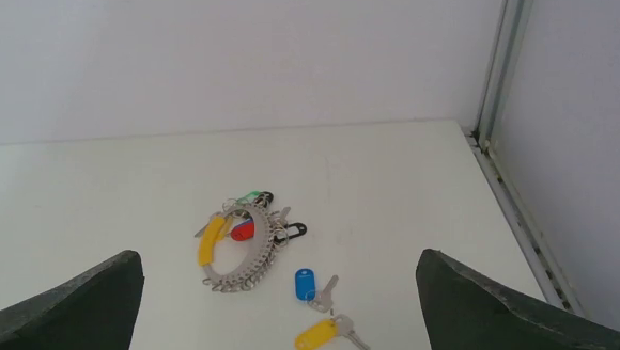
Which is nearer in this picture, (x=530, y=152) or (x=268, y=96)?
(x=530, y=152)

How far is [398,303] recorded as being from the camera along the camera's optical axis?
49.3 centimetres

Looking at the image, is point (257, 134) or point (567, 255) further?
point (257, 134)

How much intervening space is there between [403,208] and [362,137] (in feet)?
0.586

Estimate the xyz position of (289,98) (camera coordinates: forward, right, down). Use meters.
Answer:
(0.753, -0.035, -0.122)

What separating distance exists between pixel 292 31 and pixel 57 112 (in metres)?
0.415

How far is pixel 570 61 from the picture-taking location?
0.543m

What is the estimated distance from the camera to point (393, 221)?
0.594 meters

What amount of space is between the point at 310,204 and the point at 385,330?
21.4 centimetres

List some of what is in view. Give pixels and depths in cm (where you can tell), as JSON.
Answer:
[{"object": "yellow tag", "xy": [316, 336], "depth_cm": 46.1}, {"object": "keyring", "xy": [242, 249]}, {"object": "blue tag", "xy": [305, 284], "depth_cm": 51.2}]

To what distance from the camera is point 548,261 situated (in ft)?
1.779

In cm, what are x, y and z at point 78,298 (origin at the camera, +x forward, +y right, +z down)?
(9.7, -5.1, 2.7)

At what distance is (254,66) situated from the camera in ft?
2.357

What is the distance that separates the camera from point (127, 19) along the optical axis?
0.665 m

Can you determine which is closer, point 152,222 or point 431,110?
point 152,222

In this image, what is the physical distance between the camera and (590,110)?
0.506 meters

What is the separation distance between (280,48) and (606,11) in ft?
1.327

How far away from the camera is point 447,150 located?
0.711m
